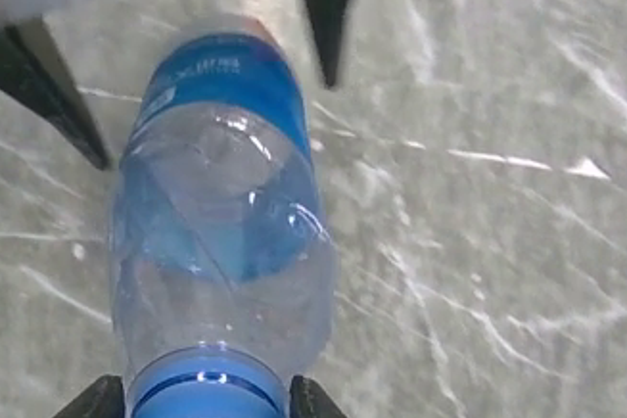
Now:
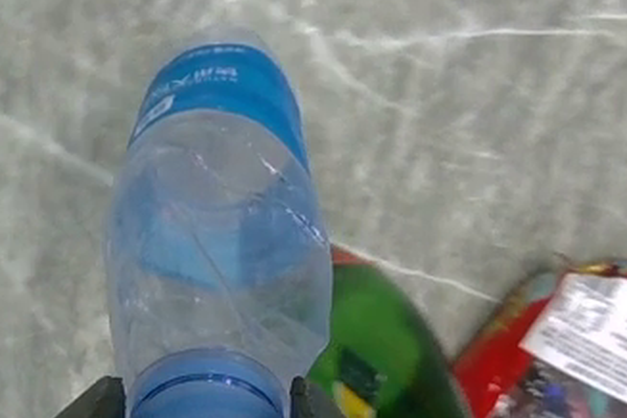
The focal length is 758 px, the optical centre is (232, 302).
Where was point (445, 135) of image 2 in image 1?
[603, 397]
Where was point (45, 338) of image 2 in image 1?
out of view
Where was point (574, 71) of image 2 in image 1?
out of view
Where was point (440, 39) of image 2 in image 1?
[591, 320]
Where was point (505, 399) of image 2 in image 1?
out of view
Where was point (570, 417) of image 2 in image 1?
out of view
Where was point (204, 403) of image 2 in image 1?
moved
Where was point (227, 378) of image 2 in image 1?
moved
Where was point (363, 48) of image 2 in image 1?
[526, 329]
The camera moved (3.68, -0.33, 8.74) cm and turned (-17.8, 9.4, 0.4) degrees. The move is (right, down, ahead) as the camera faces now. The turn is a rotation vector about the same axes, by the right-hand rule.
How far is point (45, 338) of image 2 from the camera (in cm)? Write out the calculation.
Match in image 1: out of view, so can't triangulate
Estimated depth ≈ 38.7 cm
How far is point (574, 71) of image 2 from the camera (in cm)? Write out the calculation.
Match in image 1: out of view, so can't triangulate
Estimated depth ≈ 40.3 cm
